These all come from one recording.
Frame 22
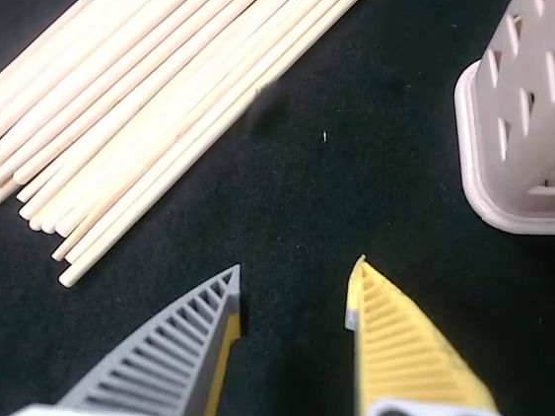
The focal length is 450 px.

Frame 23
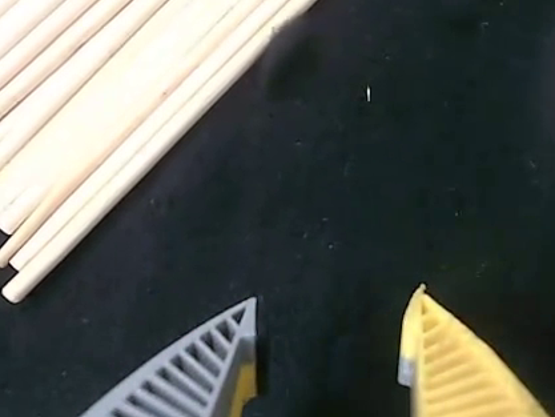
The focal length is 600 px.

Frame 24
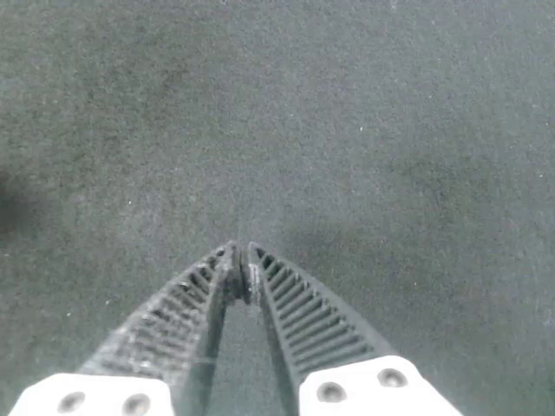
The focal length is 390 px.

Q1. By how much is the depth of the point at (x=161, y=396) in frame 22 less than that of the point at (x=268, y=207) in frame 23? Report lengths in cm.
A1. 8.0

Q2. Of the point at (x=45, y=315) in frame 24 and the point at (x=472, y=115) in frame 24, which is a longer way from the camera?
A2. point at (x=472, y=115) in frame 24

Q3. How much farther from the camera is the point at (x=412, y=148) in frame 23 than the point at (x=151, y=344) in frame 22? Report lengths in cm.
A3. 6.3

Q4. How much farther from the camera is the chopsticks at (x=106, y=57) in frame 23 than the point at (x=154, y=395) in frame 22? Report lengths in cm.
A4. 9.8

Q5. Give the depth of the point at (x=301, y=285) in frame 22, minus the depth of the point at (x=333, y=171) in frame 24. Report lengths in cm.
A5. -3.4

